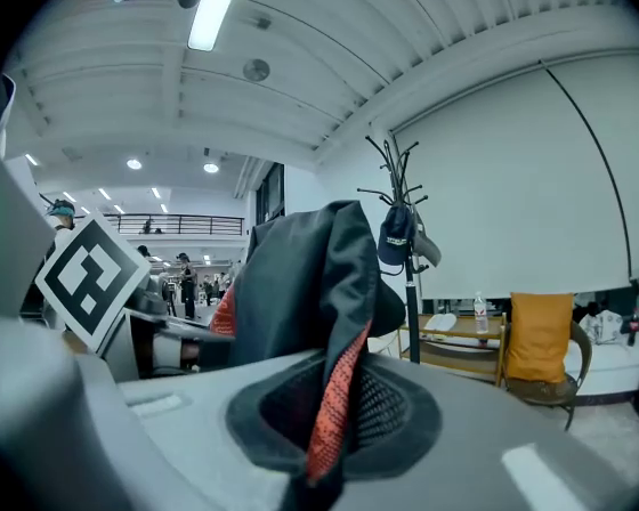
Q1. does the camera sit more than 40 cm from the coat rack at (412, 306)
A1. Yes.

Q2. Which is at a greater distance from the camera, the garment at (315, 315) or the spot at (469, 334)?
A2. spot at (469, 334)

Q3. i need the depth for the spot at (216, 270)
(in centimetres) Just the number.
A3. 619.8

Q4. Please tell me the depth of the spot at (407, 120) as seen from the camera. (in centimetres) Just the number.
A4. 143.4

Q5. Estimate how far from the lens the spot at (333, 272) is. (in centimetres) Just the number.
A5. 10.4

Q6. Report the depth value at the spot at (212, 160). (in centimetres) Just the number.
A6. 484.8

